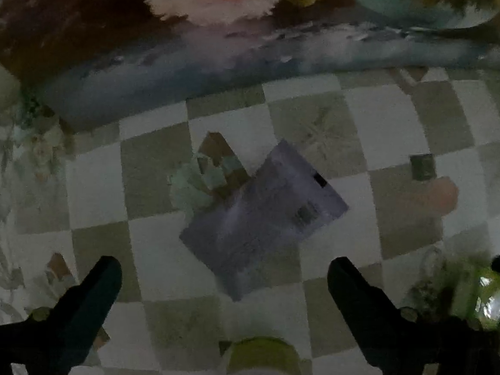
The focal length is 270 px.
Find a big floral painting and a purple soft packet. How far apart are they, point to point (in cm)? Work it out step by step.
Big floral painting: at (119, 4), depth ~ 11.4 cm
Purple soft packet: at (287, 202), depth ~ 16.3 cm
Offset across the image ~ 14.8 cm
Depth offset = 16.3 - 11.4 = 4.9 cm
Total distance = sqrt(offset across the image**2 + depth offset**2) = sqrt(14.8**2 + 4.9**2) = 15.6 cm
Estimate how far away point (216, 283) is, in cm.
18.5
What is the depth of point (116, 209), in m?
0.205
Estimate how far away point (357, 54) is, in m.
0.166
